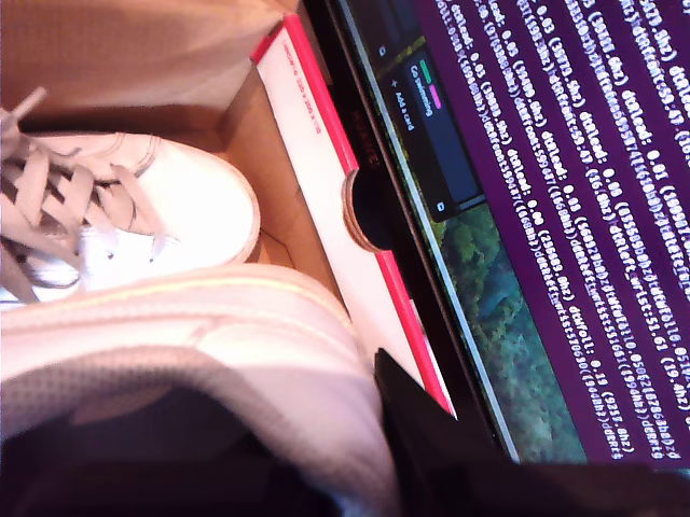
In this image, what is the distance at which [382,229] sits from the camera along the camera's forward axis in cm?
24.1

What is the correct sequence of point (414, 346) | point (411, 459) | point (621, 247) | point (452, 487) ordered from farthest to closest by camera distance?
point (414, 346), point (621, 247), point (411, 459), point (452, 487)

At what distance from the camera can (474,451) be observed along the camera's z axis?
0.264 ft

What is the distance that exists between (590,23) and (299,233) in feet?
0.536

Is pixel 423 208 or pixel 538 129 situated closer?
pixel 538 129

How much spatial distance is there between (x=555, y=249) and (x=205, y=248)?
0.164m

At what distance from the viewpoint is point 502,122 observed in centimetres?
20.0

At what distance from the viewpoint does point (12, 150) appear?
18.8cm

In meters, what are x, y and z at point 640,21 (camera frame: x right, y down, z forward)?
(0.095, -0.079, 0.162)

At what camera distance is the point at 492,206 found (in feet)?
0.689

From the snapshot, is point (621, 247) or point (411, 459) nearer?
point (411, 459)

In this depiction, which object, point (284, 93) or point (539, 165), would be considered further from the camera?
point (284, 93)

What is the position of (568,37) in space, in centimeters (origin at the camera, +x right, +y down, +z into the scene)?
(7.8, -8.0, 17.8)

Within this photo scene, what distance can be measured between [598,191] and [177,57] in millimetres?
187

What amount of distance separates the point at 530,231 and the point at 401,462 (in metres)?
0.137

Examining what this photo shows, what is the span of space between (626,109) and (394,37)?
10.7 cm

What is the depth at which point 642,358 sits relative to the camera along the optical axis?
18.1 cm

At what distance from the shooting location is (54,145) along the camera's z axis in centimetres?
21.9

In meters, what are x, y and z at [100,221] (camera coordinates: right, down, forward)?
(-0.106, -0.016, 0.208)

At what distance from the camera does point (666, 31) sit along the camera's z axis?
15.8 cm

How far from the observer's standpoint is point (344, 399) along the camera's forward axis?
0.282 feet

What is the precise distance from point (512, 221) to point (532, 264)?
0.064 ft

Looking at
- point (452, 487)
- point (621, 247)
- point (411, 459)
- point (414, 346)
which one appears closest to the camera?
point (452, 487)
